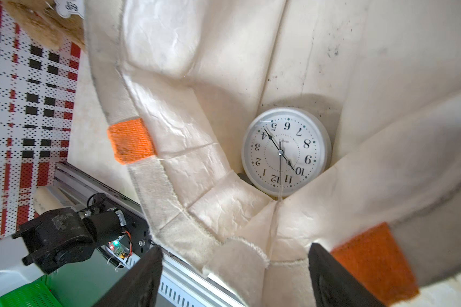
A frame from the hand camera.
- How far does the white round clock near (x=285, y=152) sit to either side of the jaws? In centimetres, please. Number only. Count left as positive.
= -6.4
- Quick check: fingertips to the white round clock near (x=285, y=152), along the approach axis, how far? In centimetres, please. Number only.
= 13.9
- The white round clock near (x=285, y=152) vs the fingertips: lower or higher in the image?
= higher
